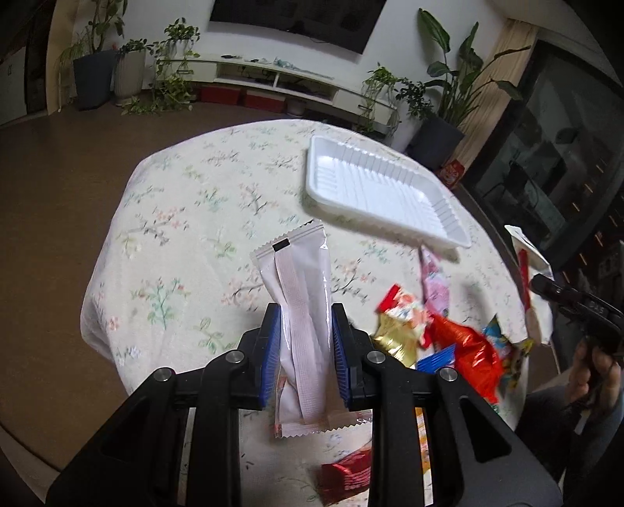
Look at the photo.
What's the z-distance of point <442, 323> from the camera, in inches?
Depth: 8.4 in.
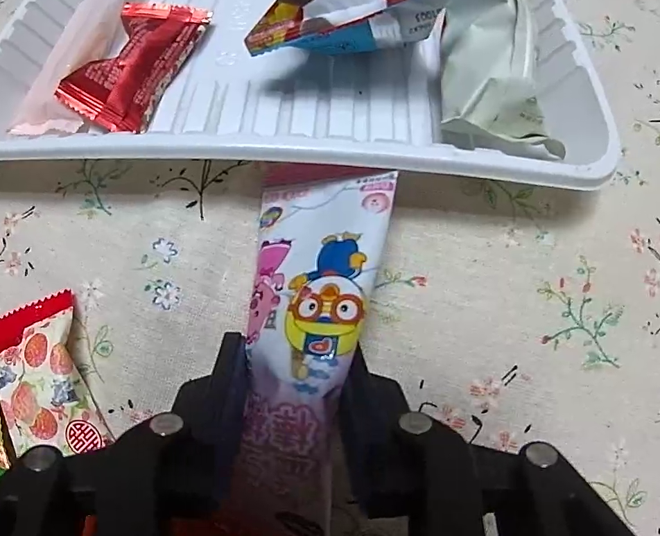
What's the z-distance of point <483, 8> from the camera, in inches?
Depth: 4.9 in.
